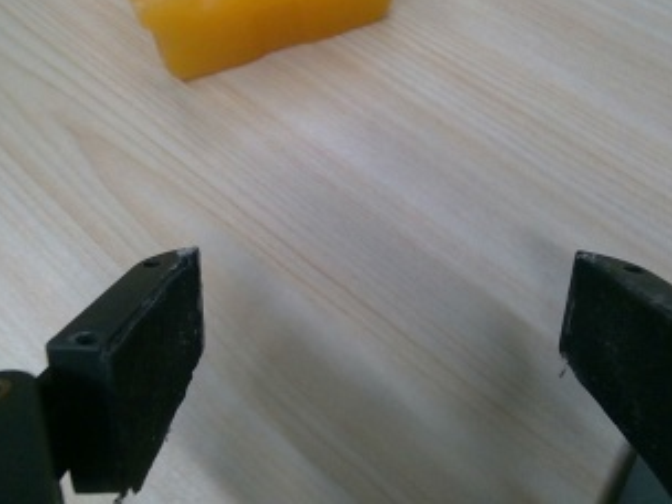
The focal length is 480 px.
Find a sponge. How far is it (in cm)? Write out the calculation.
Location: (255, 12)
Opposite edges: (144, 27), (357, 27)
Apparent size = 357 − 144 = 213 px
Physical size ≈ 6.4 cm
Depth = focal length × physical size ÷ apparent size = 480 × 6.4 ÷ 213 = 14.4 cm
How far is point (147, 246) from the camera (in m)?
0.13
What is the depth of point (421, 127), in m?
0.14
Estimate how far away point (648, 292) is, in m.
0.08
